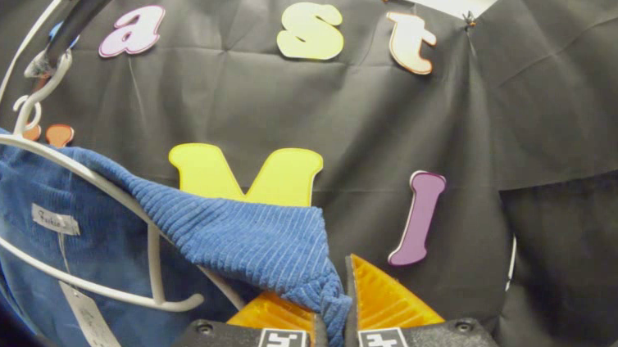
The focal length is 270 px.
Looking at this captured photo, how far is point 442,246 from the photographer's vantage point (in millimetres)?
620

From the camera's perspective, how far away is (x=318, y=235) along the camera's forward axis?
118 mm

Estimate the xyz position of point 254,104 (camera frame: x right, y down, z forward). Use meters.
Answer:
(-0.128, -0.178, 0.577)

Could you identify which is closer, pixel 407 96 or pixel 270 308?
pixel 270 308

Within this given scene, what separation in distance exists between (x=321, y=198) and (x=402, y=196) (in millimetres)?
207

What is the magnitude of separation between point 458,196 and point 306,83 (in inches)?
21.51

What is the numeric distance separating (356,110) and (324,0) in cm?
46.4

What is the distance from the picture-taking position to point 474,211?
2.146ft

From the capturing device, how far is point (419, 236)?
608 mm

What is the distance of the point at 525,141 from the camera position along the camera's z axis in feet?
1.847

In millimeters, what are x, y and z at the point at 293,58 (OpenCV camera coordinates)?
(-47, -334, 616)

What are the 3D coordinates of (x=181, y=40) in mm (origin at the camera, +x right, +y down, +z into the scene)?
(-353, -389, 553)

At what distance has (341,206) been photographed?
1.897ft

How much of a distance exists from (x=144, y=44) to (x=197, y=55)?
17.5cm

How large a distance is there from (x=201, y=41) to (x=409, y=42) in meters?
0.635

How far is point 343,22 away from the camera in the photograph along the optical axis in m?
0.672

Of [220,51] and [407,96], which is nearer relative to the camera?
[220,51]

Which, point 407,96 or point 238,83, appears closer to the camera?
point 238,83

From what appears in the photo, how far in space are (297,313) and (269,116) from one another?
0.542m

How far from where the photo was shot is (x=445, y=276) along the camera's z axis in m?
0.605

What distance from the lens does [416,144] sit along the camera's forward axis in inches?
25.71
